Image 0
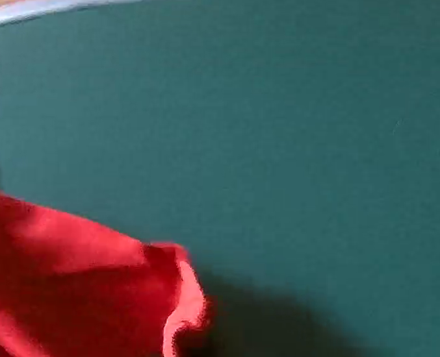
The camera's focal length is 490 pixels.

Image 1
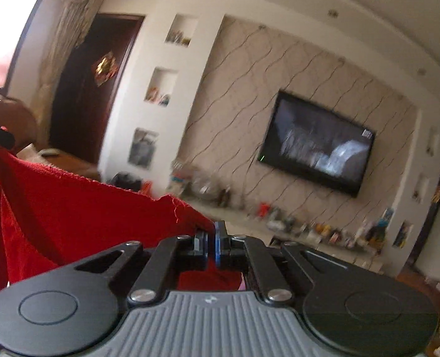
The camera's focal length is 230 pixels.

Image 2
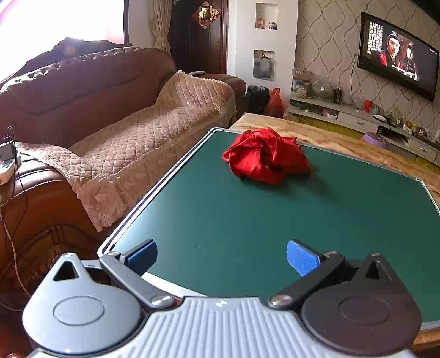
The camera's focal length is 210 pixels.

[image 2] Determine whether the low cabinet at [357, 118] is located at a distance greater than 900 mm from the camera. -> Yes.
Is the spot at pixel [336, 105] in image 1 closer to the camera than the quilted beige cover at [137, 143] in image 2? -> No.
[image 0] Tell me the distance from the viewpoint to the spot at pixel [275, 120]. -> 239 mm.
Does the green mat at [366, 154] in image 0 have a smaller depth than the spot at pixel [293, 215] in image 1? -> Yes.
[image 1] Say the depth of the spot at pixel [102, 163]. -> 2205 mm.
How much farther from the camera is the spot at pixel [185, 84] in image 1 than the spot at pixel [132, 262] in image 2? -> 1892 mm.
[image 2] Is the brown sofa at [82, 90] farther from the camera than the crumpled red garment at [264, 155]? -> Yes.
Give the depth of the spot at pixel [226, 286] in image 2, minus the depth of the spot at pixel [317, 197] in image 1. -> -1918 mm.
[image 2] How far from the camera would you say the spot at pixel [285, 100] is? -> 2129 mm.
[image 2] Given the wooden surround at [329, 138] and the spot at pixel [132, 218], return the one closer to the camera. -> The spot at pixel [132, 218].
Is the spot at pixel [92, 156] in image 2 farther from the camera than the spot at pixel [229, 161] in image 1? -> No.
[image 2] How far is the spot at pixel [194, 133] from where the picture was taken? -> 1099 mm.
